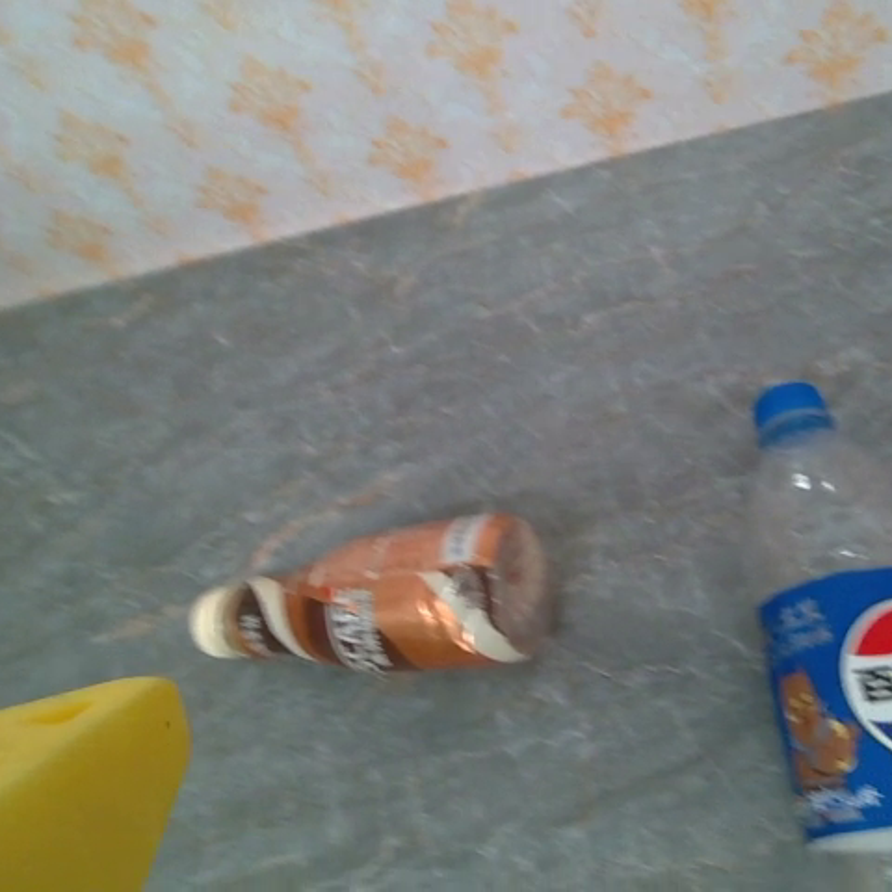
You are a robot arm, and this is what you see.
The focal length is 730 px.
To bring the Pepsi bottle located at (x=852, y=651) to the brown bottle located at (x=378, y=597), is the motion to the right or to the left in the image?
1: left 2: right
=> 1: left
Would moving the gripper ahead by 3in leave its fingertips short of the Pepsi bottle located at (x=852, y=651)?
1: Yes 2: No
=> 1: Yes
